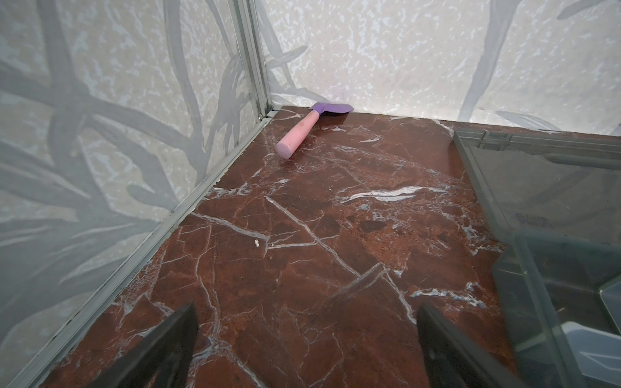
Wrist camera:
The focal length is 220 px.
Looking at the image, how far left or right of the fingertips is the spatula at (299,134)?
=> left: 0.4 inches
Camera distance of the spatula at (299,134)?
=> 12.7 inches
To aim at the spatula at (299,134), must I shift up or down in what my camera sees?
=> up
